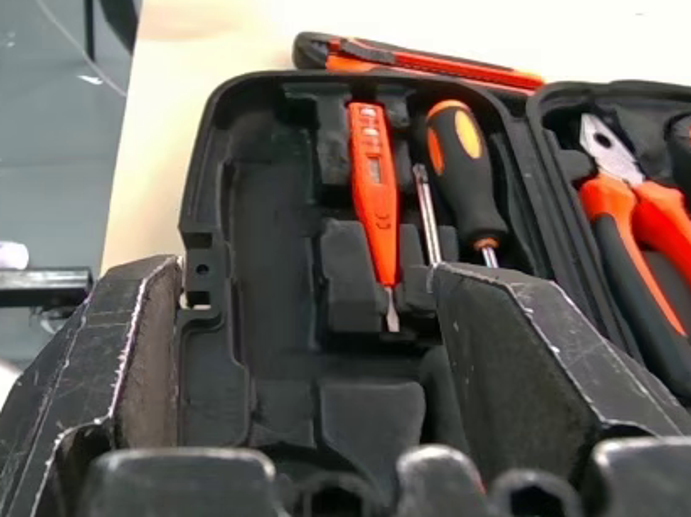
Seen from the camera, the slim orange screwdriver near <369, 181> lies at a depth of 28.2 centimetres.
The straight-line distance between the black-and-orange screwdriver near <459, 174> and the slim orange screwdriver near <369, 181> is 3.9 centimetres.
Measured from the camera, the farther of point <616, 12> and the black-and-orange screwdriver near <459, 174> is point <616, 12>.
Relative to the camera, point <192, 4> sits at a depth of 40.3 centimetres.
